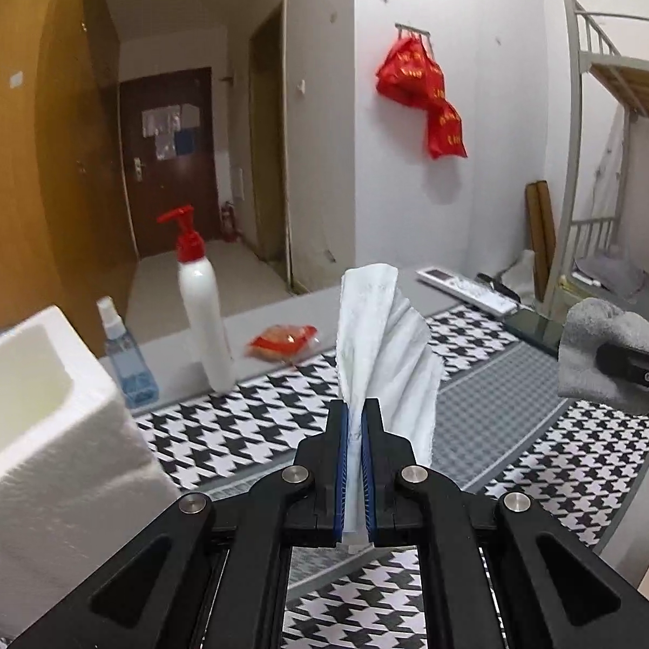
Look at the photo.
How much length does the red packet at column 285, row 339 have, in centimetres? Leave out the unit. 8.1
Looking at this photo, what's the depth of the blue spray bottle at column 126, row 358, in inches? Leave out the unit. 11.8
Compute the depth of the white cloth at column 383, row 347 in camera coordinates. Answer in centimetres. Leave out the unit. 14.1
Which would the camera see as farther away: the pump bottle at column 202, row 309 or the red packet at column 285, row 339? red packet
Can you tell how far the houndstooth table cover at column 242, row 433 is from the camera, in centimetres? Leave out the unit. 30.1
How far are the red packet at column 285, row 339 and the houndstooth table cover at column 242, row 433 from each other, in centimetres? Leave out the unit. 13.7
